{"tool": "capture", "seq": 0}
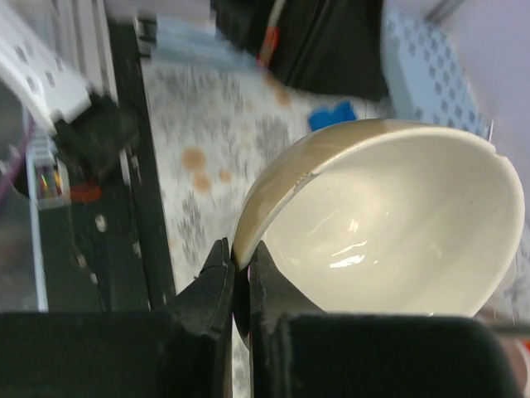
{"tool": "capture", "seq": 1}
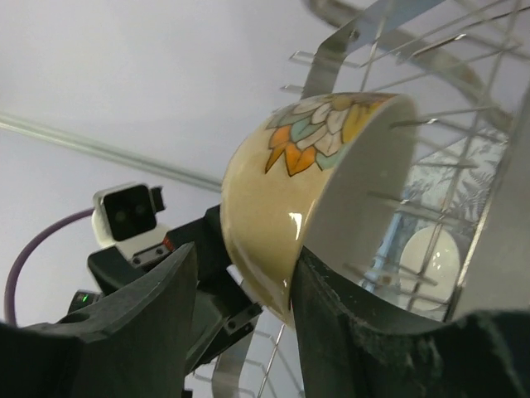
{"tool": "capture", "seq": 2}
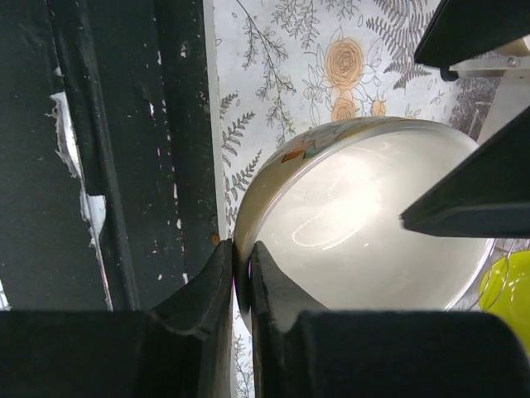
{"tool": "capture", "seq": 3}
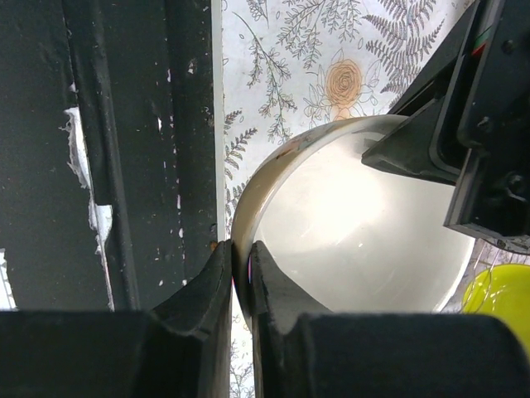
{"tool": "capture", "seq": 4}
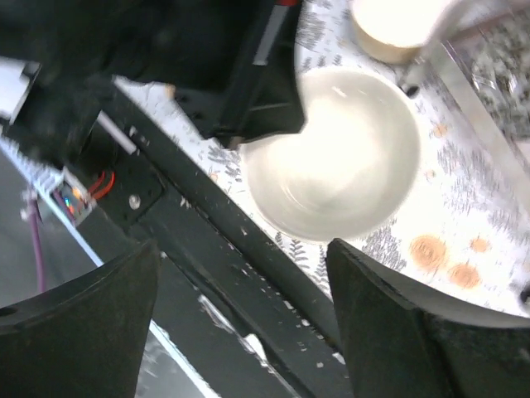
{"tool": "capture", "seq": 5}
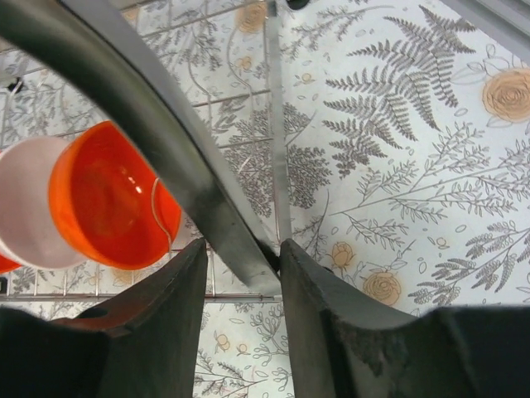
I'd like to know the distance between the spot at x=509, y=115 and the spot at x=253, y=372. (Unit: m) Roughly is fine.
0.28
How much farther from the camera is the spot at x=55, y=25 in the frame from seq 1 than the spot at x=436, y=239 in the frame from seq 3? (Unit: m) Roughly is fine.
0.38
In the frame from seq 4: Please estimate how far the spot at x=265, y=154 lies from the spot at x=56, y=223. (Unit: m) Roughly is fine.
0.31
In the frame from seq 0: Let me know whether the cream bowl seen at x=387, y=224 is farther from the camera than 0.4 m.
no
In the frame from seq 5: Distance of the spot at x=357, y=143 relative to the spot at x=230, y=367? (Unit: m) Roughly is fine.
0.22
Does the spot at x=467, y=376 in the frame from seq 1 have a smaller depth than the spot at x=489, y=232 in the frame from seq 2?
yes
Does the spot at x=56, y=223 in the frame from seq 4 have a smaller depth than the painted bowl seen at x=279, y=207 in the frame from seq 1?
no
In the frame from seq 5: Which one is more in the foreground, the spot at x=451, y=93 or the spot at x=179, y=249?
spot at x=451, y=93
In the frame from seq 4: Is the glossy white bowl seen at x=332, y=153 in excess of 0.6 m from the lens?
no
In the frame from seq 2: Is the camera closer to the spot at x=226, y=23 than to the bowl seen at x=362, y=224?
no
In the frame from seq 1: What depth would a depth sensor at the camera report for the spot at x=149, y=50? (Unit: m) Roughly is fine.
0.57
